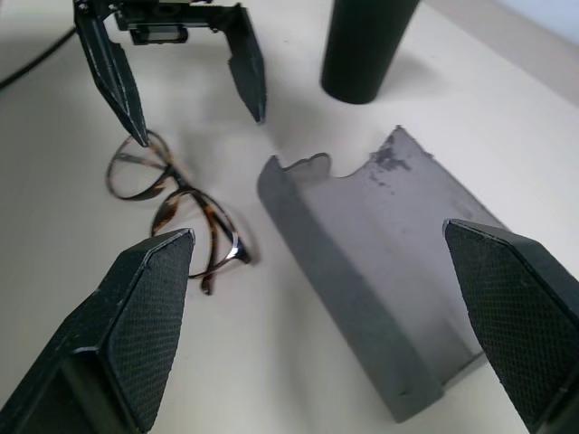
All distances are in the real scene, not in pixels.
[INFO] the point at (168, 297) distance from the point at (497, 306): 73 millimetres
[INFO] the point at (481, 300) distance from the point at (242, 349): 121 millimetres
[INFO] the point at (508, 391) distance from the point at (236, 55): 223 millimetres
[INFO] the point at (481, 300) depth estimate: 84 millimetres
